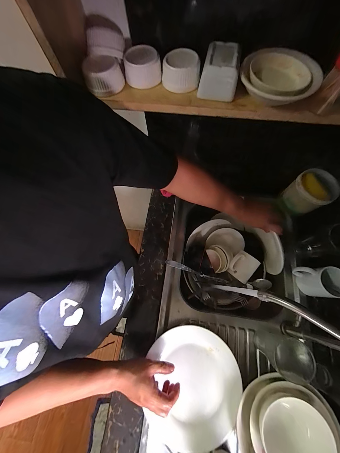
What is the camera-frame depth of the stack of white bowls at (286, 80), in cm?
28.0
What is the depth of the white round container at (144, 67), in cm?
31.1
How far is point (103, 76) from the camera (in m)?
0.284
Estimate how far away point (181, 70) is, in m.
0.285
